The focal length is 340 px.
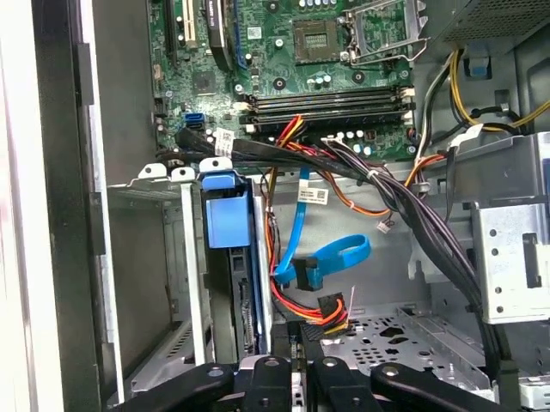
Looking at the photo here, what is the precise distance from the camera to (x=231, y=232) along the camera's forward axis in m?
0.181

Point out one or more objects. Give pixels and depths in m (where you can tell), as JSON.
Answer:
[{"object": "disk", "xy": [242, 312], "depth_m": 0.186}, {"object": "black wire connector", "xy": [326, 311]}, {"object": "blue flat wire", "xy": [333, 255]}]

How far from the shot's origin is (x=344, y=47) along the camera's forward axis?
0.322 meters

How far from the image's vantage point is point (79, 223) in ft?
0.539

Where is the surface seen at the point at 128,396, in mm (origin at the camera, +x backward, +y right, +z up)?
(-175, -75, -97)

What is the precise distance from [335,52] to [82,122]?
24.0cm

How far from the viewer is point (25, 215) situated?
1.125 ft

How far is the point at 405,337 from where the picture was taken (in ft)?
0.888

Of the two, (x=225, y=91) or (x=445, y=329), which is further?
(x=225, y=91)

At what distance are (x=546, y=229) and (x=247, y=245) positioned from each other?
0.156 metres

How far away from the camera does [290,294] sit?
1.099 feet

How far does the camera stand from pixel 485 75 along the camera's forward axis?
0.329 metres

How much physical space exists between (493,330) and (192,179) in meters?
0.189

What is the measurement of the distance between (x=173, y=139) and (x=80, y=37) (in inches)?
5.97

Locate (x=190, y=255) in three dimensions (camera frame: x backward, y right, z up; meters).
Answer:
(-0.183, -0.044, -0.024)

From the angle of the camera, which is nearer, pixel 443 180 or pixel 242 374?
pixel 242 374

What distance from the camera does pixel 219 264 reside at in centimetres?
18.5

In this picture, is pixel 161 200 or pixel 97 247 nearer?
pixel 97 247
